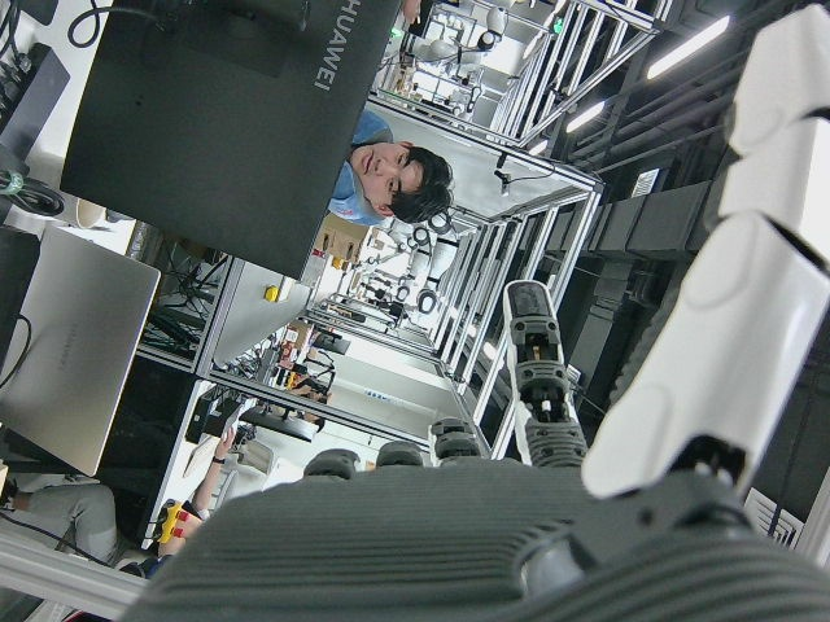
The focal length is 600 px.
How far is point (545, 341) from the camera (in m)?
0.212
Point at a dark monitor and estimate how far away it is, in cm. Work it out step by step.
Location: (217, 119)
Endpoints: (98, 53), (350, 141)
Span in the image = sqrt((350 - 98)^2 + (141 - 53)^2) = 267 px
Actual span: about 31.5 cm
Distance from the camera = focal length * actual span / span in the image = 600 * 31.5 / 267 = 70.8 cm
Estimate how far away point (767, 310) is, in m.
0.078
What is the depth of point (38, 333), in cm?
89.6
